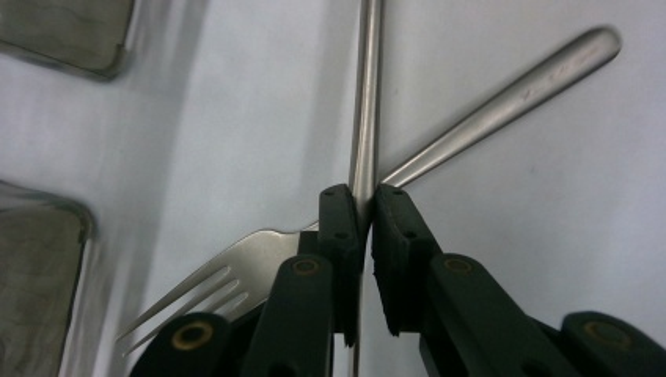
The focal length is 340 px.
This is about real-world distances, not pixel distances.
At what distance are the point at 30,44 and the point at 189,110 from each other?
4.5cm

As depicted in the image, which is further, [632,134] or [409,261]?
[632,134]

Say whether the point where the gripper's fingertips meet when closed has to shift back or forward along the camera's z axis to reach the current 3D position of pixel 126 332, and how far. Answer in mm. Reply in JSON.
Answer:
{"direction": "forward", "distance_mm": 20}

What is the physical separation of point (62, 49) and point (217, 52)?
4.5 centimetres

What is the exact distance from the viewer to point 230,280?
0.129m

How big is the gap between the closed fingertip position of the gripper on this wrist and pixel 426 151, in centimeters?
3.3

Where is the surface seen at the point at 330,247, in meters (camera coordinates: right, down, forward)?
(-0.001, 0.013, 0.077)

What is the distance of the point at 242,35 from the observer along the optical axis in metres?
0.121

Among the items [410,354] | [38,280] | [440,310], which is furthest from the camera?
[410,354]

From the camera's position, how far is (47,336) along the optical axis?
0.392 ft

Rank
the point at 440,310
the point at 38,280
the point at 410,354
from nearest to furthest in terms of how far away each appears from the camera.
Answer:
the point at 440,310
the point at 38,280
the point at 410,354

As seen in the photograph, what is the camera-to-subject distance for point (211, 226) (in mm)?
128

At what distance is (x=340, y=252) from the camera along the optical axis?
0.248ft

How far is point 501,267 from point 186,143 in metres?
0.126

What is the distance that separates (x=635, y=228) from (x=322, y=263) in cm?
12.3

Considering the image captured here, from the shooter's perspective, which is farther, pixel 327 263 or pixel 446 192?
pixel 446 192

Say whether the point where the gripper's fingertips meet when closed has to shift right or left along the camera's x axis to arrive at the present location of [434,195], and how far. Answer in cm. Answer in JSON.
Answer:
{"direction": "right", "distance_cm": 2.7}

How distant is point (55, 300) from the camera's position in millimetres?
118

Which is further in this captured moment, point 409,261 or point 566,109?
point 566,109

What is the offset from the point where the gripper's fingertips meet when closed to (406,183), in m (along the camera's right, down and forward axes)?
(0.017, -0.010, 0.010)

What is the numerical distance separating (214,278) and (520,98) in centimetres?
12.9

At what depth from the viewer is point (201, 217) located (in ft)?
0.420

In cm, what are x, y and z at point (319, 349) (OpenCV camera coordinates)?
(-0.2, 2.4, 5.0)

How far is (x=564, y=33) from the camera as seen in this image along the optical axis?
117 millimetres

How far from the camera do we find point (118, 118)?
12.5 centimetres

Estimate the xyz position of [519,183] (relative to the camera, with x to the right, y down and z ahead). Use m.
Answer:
(0.067, -0.002, 0.123)

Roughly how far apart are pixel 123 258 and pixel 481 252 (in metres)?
0.136
